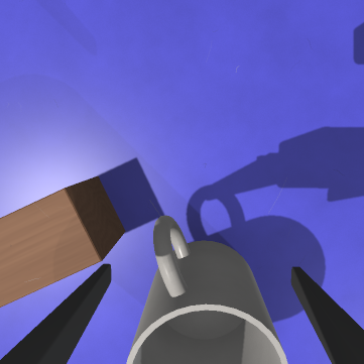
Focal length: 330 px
Q1. For pointing straight at the mug located at (204, 290), is the needed shift up or down in the camera frame?
A1. down

Q2. Relative to my fingertips, how far to the side is the block located at (28, 250)? Round it. Spell it out.
A2. ten centimetres to the left

Q3. How far does the arm still need to advance before the fingertips are even with the block located at (28, 250)? Round it. Spell it out.
A3. four centimetres

